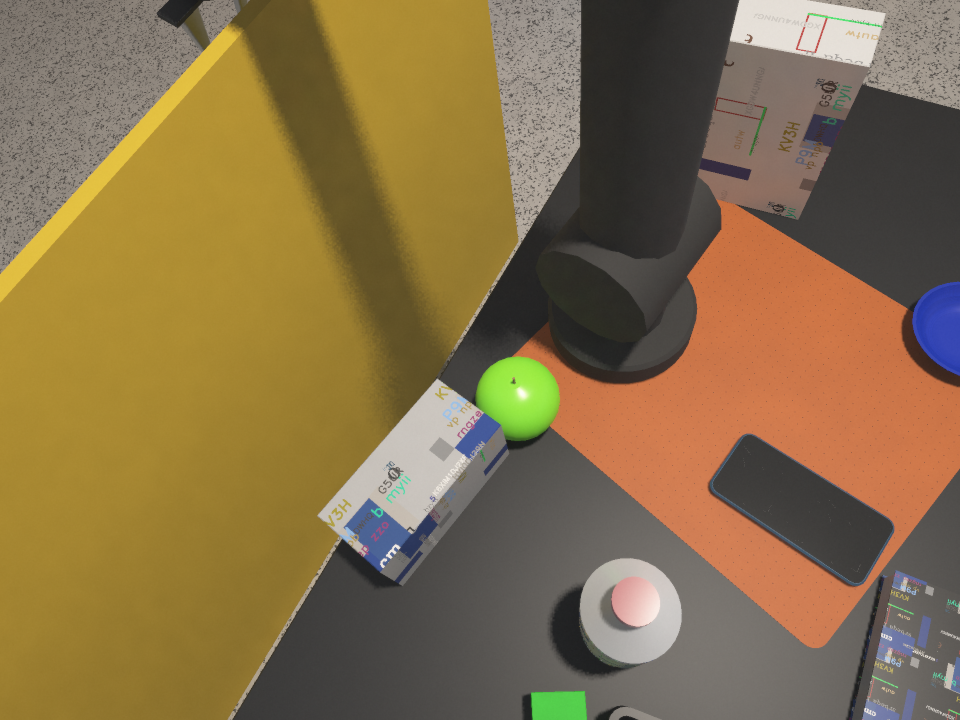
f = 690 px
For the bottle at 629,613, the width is 68 millimetres.
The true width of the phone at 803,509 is 69 millimetres.
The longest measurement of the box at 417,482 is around 153 millimetres.
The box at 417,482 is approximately 99 millimetres in width.
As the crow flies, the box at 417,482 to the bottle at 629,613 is 208 millimetres.
